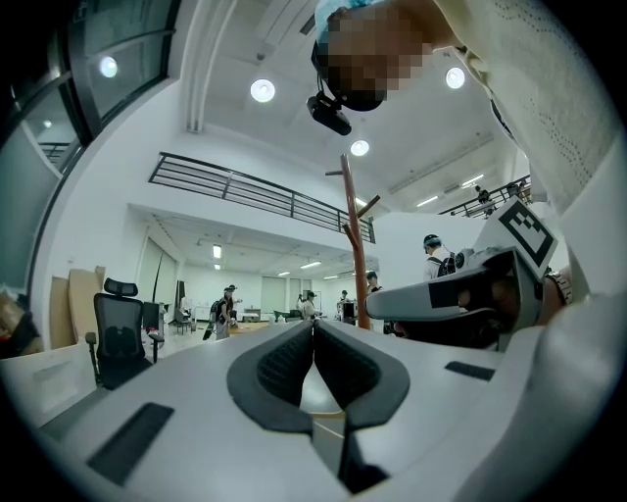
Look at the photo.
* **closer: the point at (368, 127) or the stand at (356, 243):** stand at (356, 243)
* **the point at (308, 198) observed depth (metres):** 4.22
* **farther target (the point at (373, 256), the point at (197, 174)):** point at (373, 256)
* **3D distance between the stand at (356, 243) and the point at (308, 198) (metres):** 4.09
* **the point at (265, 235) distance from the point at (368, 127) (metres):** 4.46
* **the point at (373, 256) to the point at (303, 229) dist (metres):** 2.81
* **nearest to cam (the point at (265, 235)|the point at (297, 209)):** point at (265, 235)
